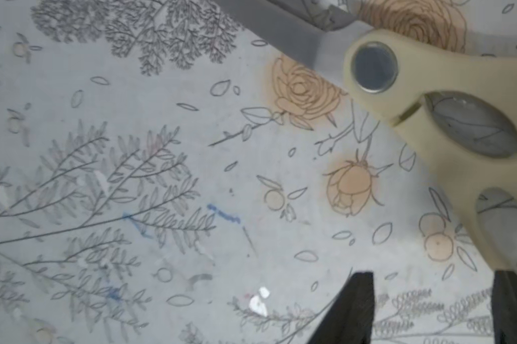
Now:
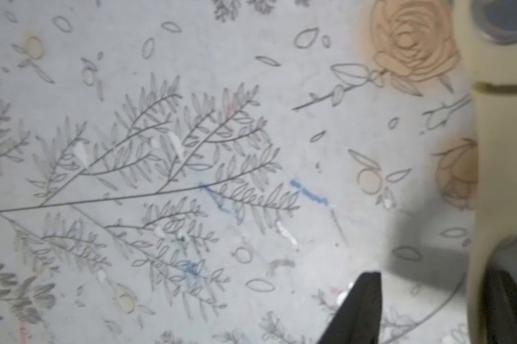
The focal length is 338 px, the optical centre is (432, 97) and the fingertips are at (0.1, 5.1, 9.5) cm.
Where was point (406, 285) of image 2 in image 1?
[307, 283]
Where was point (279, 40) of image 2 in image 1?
[197, 90]
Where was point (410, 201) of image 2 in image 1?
[307, 213]
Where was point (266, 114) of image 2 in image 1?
[186, 151]
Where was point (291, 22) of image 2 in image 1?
[207, 76]
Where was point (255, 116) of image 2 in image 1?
[176, 153]
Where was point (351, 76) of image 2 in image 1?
[257, 117]
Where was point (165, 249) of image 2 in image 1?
[87, 278]
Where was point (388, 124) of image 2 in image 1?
[288, 153]
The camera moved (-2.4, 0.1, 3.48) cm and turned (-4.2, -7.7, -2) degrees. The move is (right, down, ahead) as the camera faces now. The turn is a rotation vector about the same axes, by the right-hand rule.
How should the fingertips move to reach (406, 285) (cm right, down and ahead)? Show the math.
In image 1: (307, 283)
Lens distortion: small
Without the rotation = (307, 283) rotated by (4.2, 7.7, 2) degrees = (354, 242)
Disparity in x = 354 − 406 = -52 px
Pixels from centre = 354 − 432 = -78 px
Depth = (focal length × move right − pixels from centre × move ahead) / disparity = (338 × (-2.4) − (-78) × 3.48) / (-52) = (-811.2 − (-271.44)) / (-52) = -539.76 / (-52) = 10.4 cm
Right of the camera ≈ -0.8 cm
Down from the camera ≈ 5.4 cm
From the fingertips = (right, down, depth) − fingertips = (-0.8, 5.4, 10.4) − (0.1, 5.1, 9.5) = (-0.9, 0.3, 0.9) cm
Between the fingers? maybe
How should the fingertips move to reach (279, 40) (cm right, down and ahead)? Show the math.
In image 1: (197, 90)
Lens distortion: small
Without the rotation = (197, 90) rotated by (4.2, 7.7, 2) degrees = (259, 60)
Disparity in x = 259 − 279 = -20 px
Pixels from centre = 259 − 432 = -173 px
Depth = (focal length × move right − pixels from centre × move ahead) / disparity = (338 × (-2.4) − (-173) × 3.48) / (-20) = (-811.2 − (-602.04)) / (-20) = -209.16 / (-20) = 10.5 cm
Right of the camera ≈ -4.7 cm
Down from the camera ≈ -1.6 cm
From the fingertips = (right, down, depth) − fingertips = (-4.7, -1.6, 10.5) − (0.1, 5.1, 9.5) = (-4.8, -6.7, 1.0) cm
Between the fingers? no
